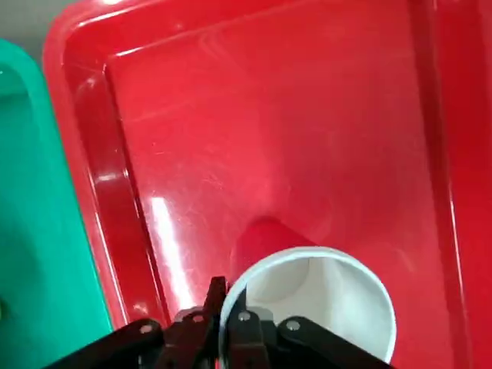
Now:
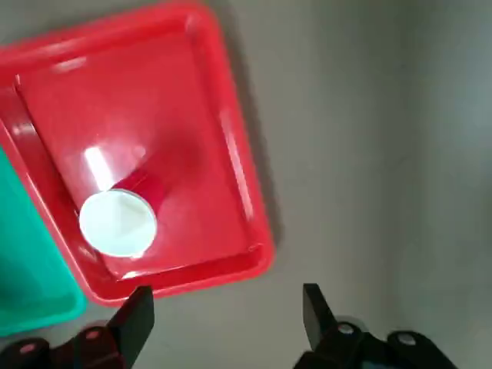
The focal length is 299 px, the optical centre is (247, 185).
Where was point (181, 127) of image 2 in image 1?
[367, 139]
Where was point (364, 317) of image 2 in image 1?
out of view
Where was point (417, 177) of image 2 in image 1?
out of view
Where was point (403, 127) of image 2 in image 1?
out of view
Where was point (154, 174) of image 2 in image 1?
[301, 223]
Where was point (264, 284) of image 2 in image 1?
out of view
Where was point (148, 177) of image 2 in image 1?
[292, 226]
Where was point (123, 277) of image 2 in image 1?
out of view
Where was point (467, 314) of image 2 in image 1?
out of view
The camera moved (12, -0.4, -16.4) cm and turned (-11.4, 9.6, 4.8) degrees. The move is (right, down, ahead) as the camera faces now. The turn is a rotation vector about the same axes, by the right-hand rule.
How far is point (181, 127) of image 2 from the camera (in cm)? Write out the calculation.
Match in image 1: (367, 139)
Lens distortion: small
Without the rotation = (367, 139) rotated by (11.4, -9.6, -4.8) degrees = (310, 71)
Parallax in x = 310 - 181 = 129 px
Pixels from centre = 310 - 247 = 63 px
Depth = (focal length * move right - pixels from centre * move ahead) / parallax = (299 * 12 - 63 * (-16.4)) / 129 = (3588 - (-1033.2)) / 129 = 4621.2 / 129 = 35.8 cm
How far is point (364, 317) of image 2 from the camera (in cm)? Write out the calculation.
Match in image 1: out of view, so can't triangulate
Estimated depth: about 47.1 cm
